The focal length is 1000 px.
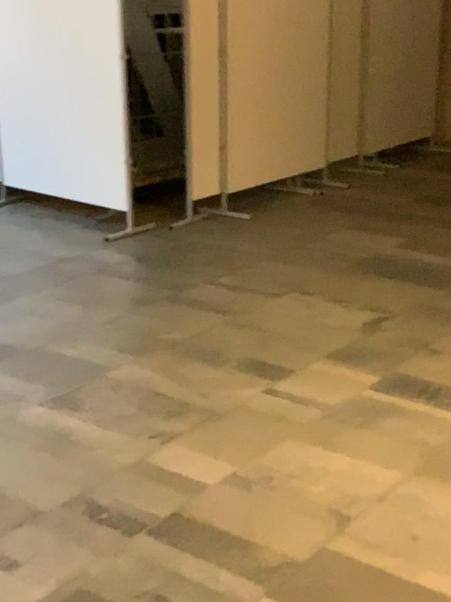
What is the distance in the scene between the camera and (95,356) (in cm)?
413

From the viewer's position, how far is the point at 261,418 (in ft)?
11.7

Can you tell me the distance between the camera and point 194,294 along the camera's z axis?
4.88 metres

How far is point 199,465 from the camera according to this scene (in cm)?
324

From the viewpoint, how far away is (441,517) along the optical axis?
115 inches

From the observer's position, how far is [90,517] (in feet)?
9.63

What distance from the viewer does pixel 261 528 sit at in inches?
114

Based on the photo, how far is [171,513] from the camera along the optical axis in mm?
2961
